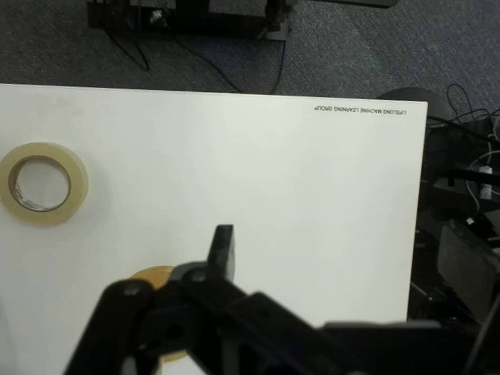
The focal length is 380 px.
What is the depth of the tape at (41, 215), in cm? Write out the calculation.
Physical span ≈ 11.8 cm
Edges: (41, 142), (41, 225)
Span in pixels = 225 - 142 = 83 px
Depth = focal length × physical span / span in pixels = 380 × 11.8 / 83 = 54.0 cm
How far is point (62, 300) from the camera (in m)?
0.600
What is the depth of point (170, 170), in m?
0.583
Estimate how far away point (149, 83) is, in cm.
126.2
